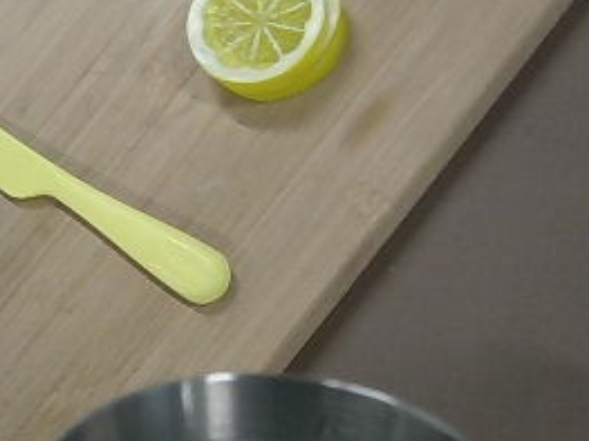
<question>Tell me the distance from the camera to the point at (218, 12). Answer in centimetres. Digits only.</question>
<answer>43.3</answer>
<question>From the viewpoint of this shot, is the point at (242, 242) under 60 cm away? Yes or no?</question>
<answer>Yes</answer>
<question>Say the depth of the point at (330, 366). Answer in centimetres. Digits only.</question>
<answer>40.4</answer>
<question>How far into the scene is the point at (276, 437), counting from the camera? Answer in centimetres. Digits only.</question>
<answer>19.2</answer>
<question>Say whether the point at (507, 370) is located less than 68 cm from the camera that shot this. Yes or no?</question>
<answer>Yes</answer>
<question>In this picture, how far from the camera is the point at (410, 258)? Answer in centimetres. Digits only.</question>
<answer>41.3</answer>
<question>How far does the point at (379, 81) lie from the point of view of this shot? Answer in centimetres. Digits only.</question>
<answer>42.6</answer>
